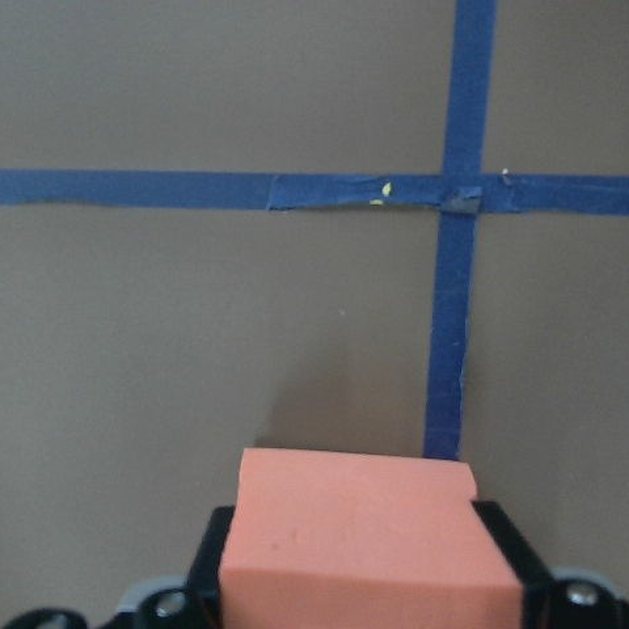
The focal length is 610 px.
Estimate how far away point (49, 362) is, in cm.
17.9
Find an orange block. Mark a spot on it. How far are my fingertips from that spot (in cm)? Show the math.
Where the fingertips would meet: at (354, 535), depth ≈ 16.0 cm
Orange block: at (346, 540), depth ≈ 13.0 cm
Forward = object depth − fingertip depth = 13.0 − 16.0 = -3.0 cm
Right of the fingertips ≈ -0.4 cm
Down from the fingertips ≈ -1.0 cm
Distance = √(forward² + right² + down²) = √((-3.0)² + (-0.4)² + (-1.0)²) = 3.2 cm
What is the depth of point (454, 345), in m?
0.167
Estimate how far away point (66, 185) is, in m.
0.172
